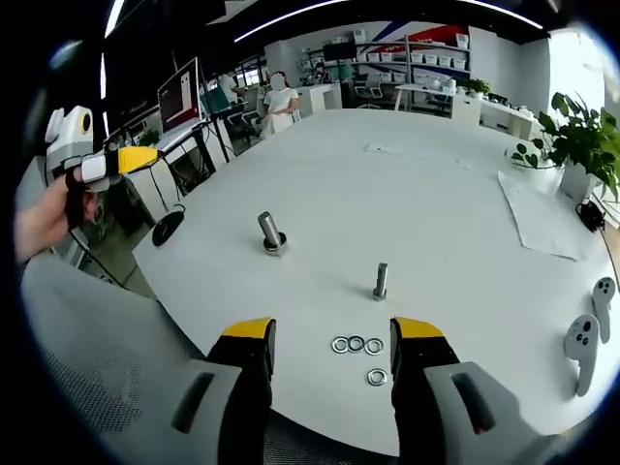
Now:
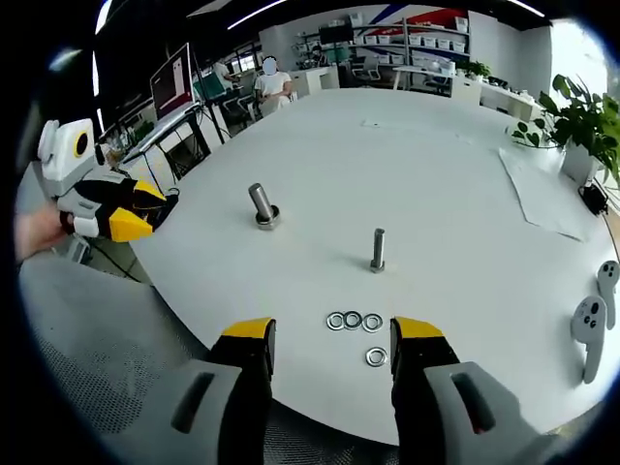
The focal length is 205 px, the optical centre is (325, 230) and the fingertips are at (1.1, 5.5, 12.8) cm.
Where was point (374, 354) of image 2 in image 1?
[375, 375]
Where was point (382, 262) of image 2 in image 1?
[384, 290]
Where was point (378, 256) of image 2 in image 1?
[380, 285]
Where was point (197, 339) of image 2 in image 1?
[200, 351]
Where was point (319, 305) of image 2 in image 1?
[324, 330]
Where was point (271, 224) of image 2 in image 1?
[279, 251]
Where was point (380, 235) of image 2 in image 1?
[383, 269]
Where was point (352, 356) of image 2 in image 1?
[354, 376]
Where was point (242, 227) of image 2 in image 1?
[250, 251]
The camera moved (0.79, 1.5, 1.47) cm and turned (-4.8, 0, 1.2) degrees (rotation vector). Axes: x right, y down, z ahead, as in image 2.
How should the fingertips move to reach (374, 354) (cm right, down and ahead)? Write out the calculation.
In image 1: (375, 375)
Lens distortion: too large to triangulate
Depth by eye ≈ 15.8 cm
Right of the camera ≈ 4.5 cm
Down from the camera ≈ 11.3 cm
From the fingertips = (right, down, depth) - fingertips = (4.5, 11.3, 15.8) - (1.1, 5.5, 12.8) = (3.4, 5.8, 3.0) cm
Is that point where the fingertips would close? no
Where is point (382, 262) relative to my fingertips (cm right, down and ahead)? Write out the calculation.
In image 1: (384, 290)
Lens distortion: small
Without the rotation = (384, 290) rotated by (4.8, 0, -1.2) degrees = (384, 271)
Disparity in y = 271 - 262 = 9 px, too small to triangulate
Depth by eye ≈ 20.7 cm
Right of the camera ≈ 6.0 cm
Down from the camera ≈ 3.3 cm
From the fingertips = (right, down, depth) - fingertips = (6.0, 3.3, 20.7) - (1.1, 5.5, 12.8) = (4.9, -2.2, 7.9) cm
Is that point where the fingertips would close? no
